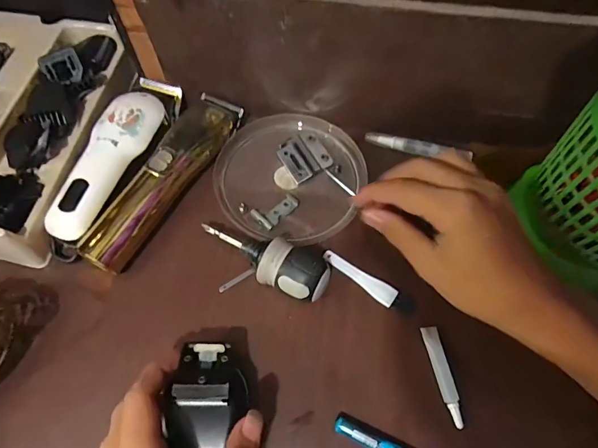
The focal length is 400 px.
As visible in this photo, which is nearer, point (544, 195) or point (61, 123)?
point (544, 195)

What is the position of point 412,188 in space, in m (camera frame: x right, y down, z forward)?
(0.071, -0.022, 0.251)

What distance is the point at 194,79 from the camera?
36.8 centimetres

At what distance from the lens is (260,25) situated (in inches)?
11.79

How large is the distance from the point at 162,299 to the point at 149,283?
0.056 ft

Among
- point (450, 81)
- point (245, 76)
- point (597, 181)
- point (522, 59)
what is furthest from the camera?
point (245, 76)

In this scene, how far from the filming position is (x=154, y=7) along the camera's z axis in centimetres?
30.1

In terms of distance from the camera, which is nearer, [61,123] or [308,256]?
[308,256]

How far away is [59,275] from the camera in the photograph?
1.054 ft

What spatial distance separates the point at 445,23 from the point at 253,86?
16.6 centimetres

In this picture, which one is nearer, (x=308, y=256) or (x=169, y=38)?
(x=308, y=256)

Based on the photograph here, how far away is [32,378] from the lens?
0.281 meters

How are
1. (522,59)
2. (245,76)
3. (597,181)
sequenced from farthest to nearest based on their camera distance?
(245,76), (522,59), (597,181)

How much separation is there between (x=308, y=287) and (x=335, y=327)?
46 mm

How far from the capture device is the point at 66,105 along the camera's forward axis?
1.095ft

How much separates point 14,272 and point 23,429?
0.124 m

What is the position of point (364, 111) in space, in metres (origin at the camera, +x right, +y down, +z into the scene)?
(0.062, -0.106, 0.372)

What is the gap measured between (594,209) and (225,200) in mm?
268

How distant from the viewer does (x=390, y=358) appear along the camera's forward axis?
29.9 centimetres

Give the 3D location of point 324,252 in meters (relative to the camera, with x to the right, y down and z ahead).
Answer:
(0.022, 0.024, 0.331)

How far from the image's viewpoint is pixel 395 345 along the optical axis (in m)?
0.302

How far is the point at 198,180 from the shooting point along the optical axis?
35.1cm

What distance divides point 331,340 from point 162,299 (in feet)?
0.448
